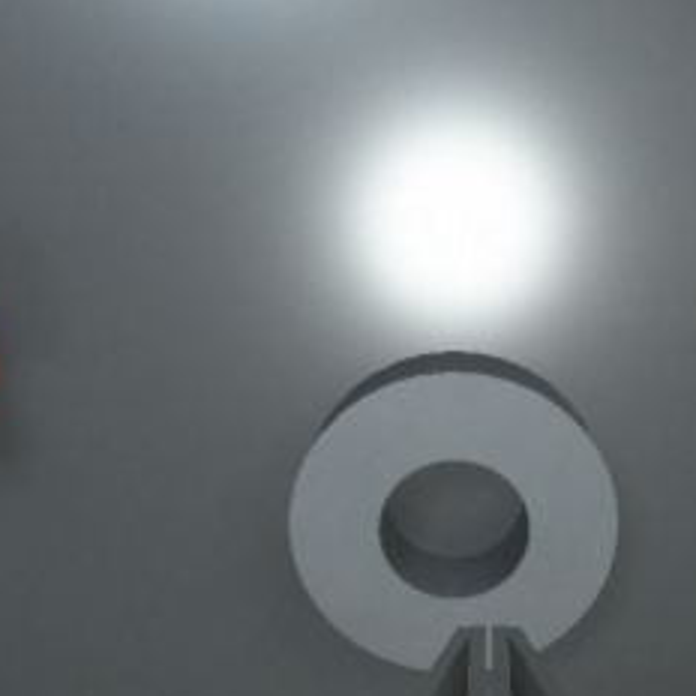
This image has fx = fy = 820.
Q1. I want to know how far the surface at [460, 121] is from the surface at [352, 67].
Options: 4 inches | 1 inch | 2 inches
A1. 1 inch

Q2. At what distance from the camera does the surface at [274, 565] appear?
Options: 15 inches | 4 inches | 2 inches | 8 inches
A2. 8 inches

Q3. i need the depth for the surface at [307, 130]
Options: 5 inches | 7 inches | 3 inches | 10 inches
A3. 7 inches

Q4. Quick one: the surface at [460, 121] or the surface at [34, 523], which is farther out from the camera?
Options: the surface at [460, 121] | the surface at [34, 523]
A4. the surface at [34, 523]

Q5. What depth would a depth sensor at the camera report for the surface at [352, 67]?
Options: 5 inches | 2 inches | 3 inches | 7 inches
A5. 7 inches

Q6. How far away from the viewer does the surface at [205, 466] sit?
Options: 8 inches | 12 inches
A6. 8 inches

